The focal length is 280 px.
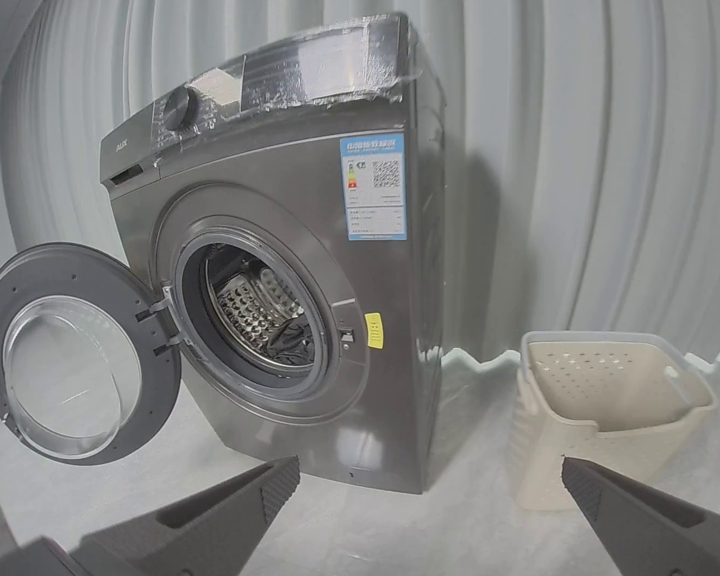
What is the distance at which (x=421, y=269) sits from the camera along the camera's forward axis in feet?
1.095

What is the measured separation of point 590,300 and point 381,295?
815 millimetres

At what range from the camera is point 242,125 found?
12.10 inches

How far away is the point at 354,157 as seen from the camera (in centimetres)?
28.6

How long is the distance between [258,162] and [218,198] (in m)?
0.094

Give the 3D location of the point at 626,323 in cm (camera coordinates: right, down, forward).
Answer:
(90.6, 10.3, 69.2)

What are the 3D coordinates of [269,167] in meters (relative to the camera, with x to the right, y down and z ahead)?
(-0.109, -0.141, 0.323)

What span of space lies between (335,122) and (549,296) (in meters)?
0.837

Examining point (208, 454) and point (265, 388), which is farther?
point (208, 454)

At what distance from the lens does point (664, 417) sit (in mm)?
343

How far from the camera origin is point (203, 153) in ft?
1.131

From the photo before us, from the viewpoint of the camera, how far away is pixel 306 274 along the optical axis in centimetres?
38.2

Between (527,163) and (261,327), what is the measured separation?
86.8cm

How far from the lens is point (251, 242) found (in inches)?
15.10

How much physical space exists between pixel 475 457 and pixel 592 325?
2.014ft

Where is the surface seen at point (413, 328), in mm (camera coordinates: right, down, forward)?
(66, 51, 350)

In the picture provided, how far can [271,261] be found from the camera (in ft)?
1.252

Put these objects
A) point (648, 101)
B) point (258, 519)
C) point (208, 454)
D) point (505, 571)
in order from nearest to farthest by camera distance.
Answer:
point (258, 519), point (505, 571), point (648, 101), point (208, 454)

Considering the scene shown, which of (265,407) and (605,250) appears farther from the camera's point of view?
(605,250)

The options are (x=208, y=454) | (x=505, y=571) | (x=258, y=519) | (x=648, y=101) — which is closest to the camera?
(x=258, y=519)

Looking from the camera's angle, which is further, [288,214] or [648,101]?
[648,101]

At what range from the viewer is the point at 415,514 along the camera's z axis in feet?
1.666

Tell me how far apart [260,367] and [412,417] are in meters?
0.346
